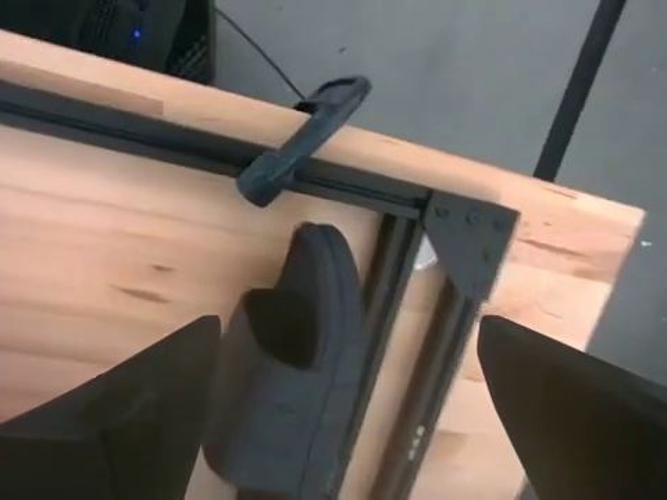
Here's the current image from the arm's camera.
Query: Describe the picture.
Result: A gripper reaches over a light surface with dark rails, a corner bracket, a curved dark piece near the edge and a dark molded object lying on it.
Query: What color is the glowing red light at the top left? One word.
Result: Blue
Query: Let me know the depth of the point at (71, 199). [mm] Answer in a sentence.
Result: The distance between the camera and the point at (71, 199) comes out to 234 millimeters.
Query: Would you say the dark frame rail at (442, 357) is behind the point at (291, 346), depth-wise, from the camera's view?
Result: Yes
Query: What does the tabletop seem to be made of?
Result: It seems to be made of wood.
